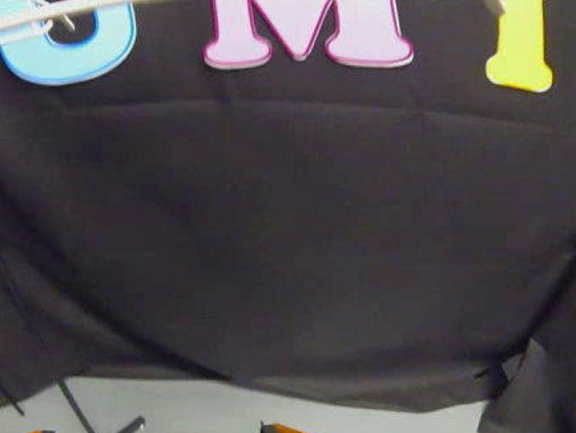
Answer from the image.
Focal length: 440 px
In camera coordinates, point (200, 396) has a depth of 108.2 cm.
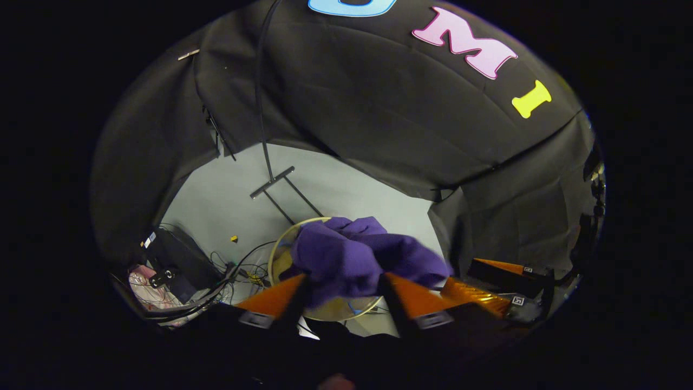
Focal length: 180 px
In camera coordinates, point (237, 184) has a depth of 98.7 cm.
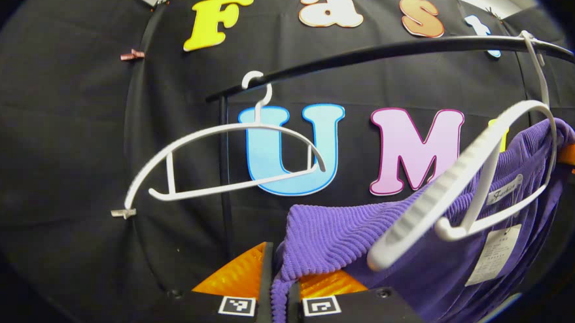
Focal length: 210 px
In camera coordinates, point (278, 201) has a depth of 62.1 cm.
